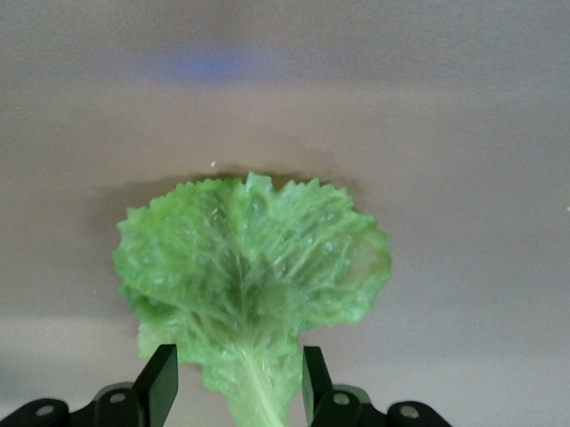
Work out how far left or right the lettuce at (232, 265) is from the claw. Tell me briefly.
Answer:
Approximately 2 millimetres left.
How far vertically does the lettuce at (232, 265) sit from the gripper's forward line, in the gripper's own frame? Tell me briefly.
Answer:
Estimate: 49 millimetres up.
